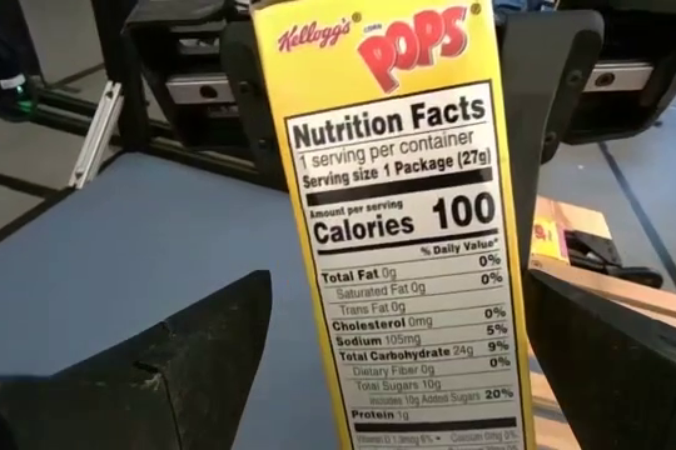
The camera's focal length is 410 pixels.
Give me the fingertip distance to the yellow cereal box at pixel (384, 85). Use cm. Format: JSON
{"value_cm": 5.8}

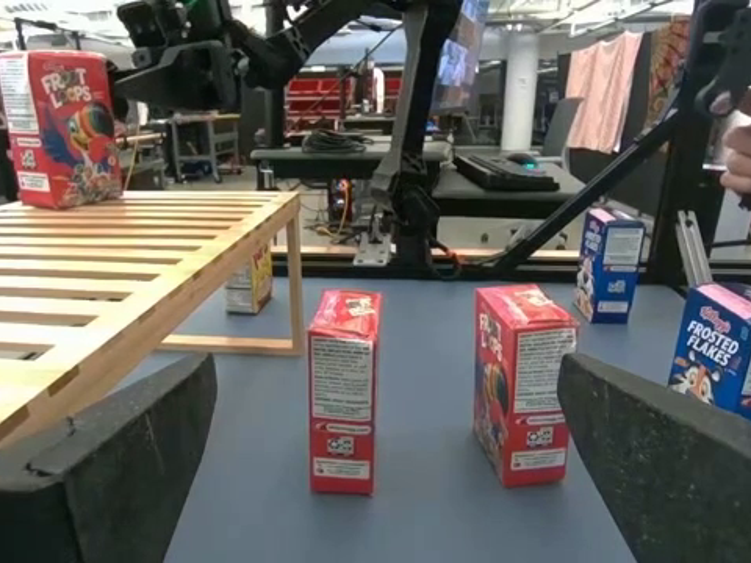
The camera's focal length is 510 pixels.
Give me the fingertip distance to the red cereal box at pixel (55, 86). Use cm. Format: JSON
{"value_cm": 40.7}

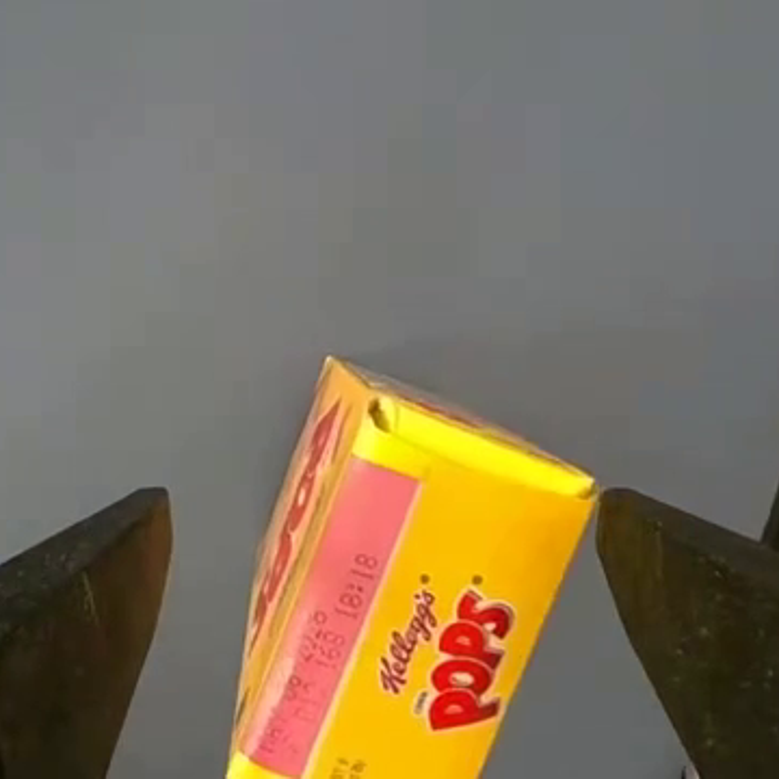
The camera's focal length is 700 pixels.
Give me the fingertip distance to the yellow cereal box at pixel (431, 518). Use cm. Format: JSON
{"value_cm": 0.7}

